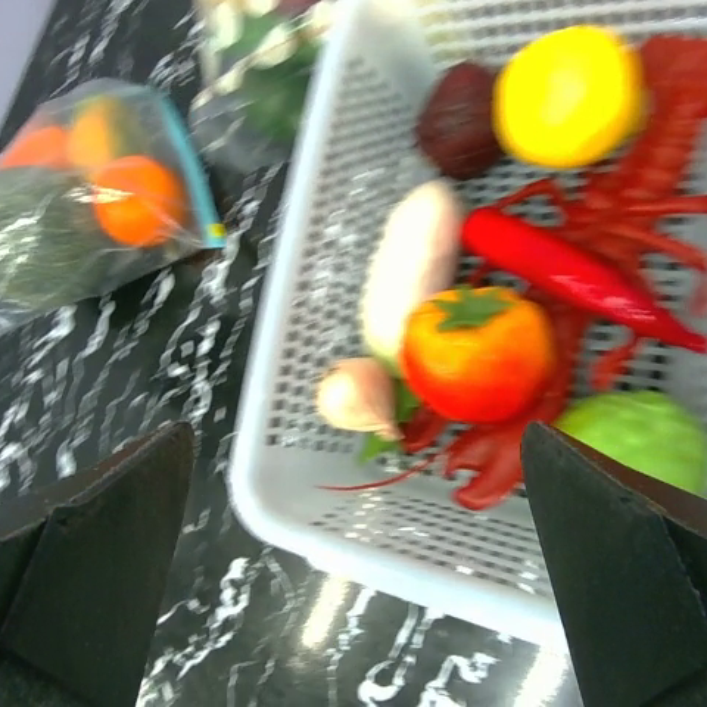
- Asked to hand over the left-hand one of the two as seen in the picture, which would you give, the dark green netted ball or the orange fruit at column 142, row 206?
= the dark green netted ball
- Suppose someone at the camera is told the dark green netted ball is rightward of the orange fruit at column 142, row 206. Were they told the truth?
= no
